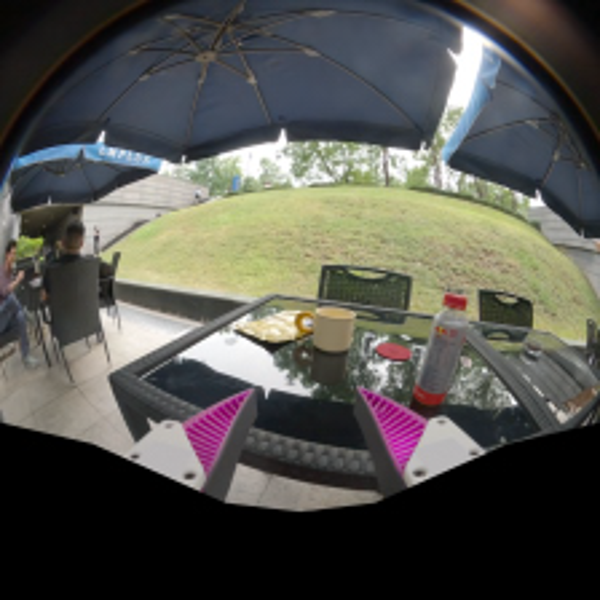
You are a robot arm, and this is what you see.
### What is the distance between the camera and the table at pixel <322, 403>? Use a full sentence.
From the viewpoint of this photo, the table at pixel <322, 403> is 1.1 ft away.

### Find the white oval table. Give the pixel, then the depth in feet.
I don't see the white oval table anywhere in the frame.

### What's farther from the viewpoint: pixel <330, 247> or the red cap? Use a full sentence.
Of pixel <330, 247> and the red cap, the more distant from the viewpoint is pixel <330, 247>.

